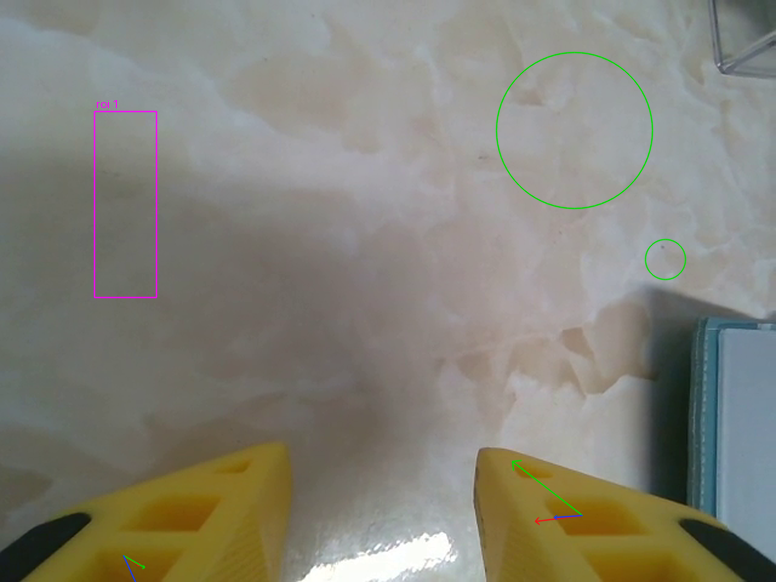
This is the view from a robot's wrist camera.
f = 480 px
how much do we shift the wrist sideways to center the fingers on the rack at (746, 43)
0.145 m right to line up with the rack at (746, 43).

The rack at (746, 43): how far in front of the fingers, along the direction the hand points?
That'd be 0.146 m.

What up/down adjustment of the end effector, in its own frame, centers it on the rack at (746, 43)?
A correction of 0.080 m up.

